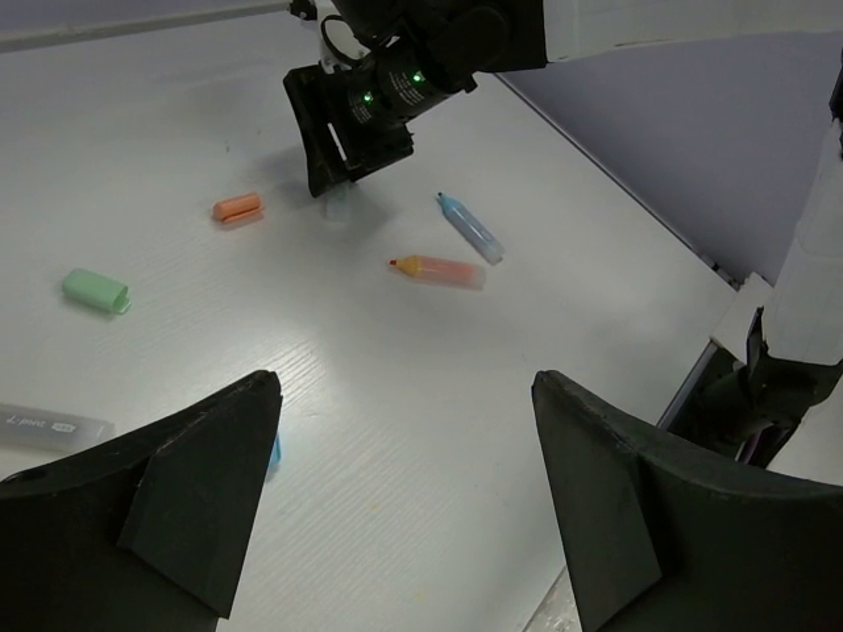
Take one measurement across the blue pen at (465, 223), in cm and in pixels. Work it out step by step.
True size ≈ 10.4 cm
Edge pixels: (437, 195), (501, 258)
Size in pixels = √((501 - 437)² + (258 - 195)²) = 90 px
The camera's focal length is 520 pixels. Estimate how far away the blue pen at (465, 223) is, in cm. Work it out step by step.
Distance = focal length × true size / size in pixels = 520 × 10.4 / 90 = 60.1 cm
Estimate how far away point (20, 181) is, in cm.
42.9
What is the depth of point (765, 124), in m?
0.653
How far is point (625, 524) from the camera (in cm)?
8.3
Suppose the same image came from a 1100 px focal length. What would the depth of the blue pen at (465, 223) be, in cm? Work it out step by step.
Distance = focal length × true size / size in pixels = 1100 × 10.4 / 90 = 127.1 cm
